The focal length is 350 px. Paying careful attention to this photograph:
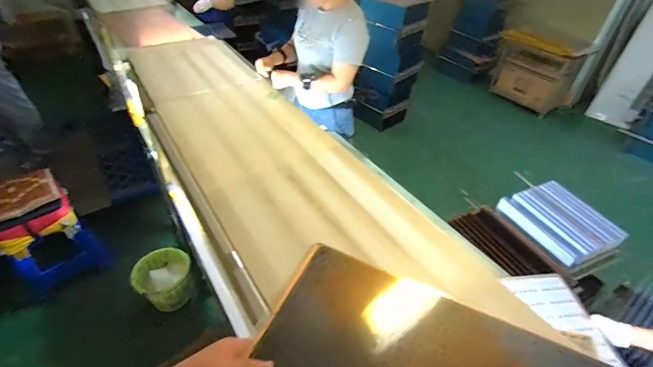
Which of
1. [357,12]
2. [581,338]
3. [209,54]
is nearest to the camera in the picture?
[581,338]

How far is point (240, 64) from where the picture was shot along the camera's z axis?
1.174 m

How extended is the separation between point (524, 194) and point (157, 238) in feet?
5.923

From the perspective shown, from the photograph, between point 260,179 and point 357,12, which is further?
point 357,12

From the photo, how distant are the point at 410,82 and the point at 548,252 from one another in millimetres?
1567

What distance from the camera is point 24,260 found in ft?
4.879

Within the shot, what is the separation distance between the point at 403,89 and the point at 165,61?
1.926 m

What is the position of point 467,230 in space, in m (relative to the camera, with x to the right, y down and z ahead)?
(0.614, 0.206, 1.515)

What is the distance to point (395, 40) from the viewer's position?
2371 mm

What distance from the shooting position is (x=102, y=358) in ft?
5.477

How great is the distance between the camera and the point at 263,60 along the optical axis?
1.516 meters

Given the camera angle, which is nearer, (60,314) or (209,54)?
(209,54)

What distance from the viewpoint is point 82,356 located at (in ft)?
5.358

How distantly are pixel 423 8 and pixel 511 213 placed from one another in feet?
4.908

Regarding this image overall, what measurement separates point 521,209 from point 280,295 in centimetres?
145.8

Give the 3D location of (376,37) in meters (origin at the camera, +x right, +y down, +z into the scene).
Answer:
(0.335, -0.980, 2.327)

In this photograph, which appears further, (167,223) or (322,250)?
(167,223)

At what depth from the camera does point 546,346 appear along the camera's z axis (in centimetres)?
43.2

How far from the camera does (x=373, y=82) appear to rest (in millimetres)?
2484

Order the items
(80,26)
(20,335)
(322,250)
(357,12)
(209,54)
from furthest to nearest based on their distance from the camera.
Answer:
(80,26), (20,335), (357,12), (209,54), (322,250)

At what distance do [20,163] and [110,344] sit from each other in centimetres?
114.3

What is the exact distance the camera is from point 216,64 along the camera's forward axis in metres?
1.131

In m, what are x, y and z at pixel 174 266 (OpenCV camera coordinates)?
(-0.719, 0.392, 1.641)
